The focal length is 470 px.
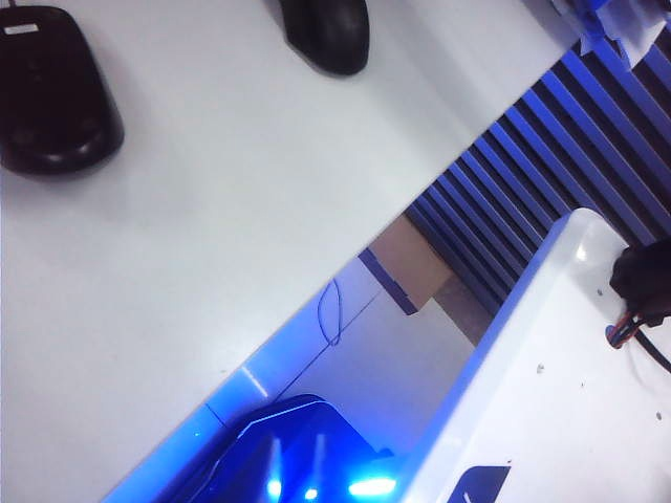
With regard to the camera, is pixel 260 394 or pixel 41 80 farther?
pixel 260 394

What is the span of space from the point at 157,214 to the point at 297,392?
2.755ft

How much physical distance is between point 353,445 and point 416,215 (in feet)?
1.977

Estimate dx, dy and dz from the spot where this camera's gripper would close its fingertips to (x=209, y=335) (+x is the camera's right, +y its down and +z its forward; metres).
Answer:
(-0.062, 0.006, 0.157)

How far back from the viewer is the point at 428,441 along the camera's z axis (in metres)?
0.306

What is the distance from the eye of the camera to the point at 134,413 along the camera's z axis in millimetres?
226

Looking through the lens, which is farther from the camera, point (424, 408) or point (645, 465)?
point (424, 408)

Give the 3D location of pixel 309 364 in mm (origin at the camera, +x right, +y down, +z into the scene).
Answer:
(-78, 251, 1069)

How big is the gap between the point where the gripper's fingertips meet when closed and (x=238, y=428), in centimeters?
93.9

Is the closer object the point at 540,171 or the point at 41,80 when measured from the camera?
the point at 41,80

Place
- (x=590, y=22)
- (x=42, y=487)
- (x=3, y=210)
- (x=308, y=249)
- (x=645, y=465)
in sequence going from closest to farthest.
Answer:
1. (x=42, y=487)
2. (x=3, y=210)
3. (x=308, y=249)
4. (x=645, y=465)
5. (x=590, y=22)

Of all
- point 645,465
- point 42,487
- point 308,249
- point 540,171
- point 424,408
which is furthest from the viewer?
point 424,408

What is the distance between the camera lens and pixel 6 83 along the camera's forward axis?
21.4 centimetres

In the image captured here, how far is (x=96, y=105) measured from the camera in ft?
0.730

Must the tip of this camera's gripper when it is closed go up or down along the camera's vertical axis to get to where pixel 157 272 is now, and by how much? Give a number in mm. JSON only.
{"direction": "up", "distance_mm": 27}

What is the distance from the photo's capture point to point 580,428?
0.355m

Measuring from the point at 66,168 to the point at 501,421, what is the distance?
29.7 cm

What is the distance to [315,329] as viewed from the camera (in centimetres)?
110.3

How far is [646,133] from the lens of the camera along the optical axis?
2.666 feet

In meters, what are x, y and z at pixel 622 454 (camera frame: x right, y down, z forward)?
(0.214, 0.156, 0.368)

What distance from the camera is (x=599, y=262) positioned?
0.426 m

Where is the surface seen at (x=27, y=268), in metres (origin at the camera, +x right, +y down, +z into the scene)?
(-0.149, 0.008, 0.225)

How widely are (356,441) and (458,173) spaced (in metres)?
0.629

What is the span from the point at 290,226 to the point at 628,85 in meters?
0.748

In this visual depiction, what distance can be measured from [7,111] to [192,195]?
0.094 metres

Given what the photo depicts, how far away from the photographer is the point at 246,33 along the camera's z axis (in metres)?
0.333

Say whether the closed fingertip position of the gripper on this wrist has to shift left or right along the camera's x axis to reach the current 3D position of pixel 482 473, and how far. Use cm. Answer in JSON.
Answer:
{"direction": "right", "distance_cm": 9.7}
